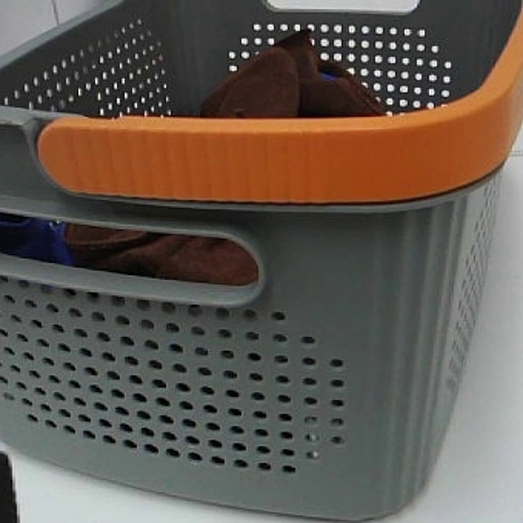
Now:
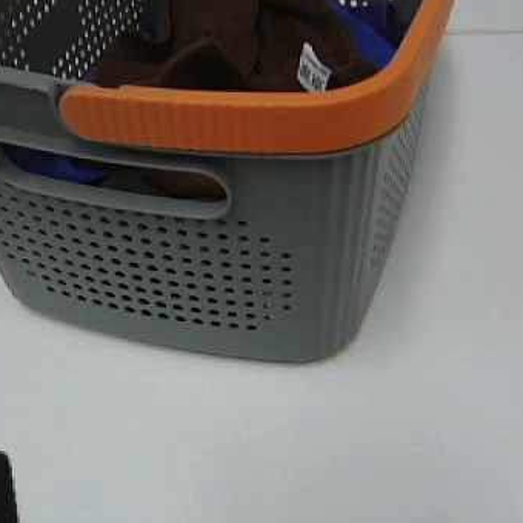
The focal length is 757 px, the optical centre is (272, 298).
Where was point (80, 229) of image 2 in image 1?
[69, 332]
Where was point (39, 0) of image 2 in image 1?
[53, 93]
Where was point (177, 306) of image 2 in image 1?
[191, 439]
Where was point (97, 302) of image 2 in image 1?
[89, 434]
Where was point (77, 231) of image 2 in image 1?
[65, 334]
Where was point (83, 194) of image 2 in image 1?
[73, 278]
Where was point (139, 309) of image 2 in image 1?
[141, 444]
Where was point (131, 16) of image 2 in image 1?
hidden
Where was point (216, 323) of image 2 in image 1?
[241, 463]
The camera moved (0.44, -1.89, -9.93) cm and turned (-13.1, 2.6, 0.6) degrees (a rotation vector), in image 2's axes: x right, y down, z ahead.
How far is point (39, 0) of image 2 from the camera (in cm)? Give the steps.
In image 1: (53, 93)
Lens distortion: small
Without the rotation = (53, 93) rotated by (13.1, -2.6, -0.6) degrees = (-11, -111)
Parallax in y = -111 - 0 = -111 px
Pixels from centre = -111 - 298 = -409 px
Depth = (focal length · move down - pixels from centre · move ahead) / parallax = (757 · (-1.89) - (-409) · (-9.93)) / (-111) = (-1430.73 - 4061.37) / (-111) = -5492.1 / (-111) = 49.5 cm
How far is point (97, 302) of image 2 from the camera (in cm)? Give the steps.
In image 1: (89, 434)
Lens distortion: small
Without the rotation = (89, 434) rotated by (13.1, -2.6, -0.6) degrees = (56, 262)
Parallax in x = 56 - 97 = -41 px
Pixels from centre = 56 - 272 = -216 px
Depth = (focal length · move right - pixels from centre · move ahead) / parallax = (757 · 0.44 - (-216) · (-9.93)) / (-41) = (333.08 - 2144.88) / (-41) = -1811.8 / (-41) = 44.2 cm
